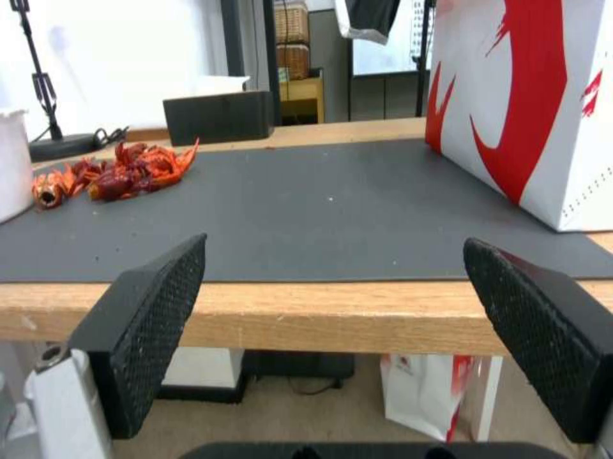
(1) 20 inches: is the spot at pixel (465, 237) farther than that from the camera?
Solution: Nope.
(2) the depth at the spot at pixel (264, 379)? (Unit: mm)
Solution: 1221 millimetres.
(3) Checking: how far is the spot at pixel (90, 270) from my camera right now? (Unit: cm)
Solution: 25.1 centimetres.
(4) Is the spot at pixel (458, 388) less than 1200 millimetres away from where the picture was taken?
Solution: Yep.
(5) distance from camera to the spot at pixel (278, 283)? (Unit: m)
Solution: 0.219 metres.
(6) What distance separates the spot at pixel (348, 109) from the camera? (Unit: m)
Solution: 2.675 metres.
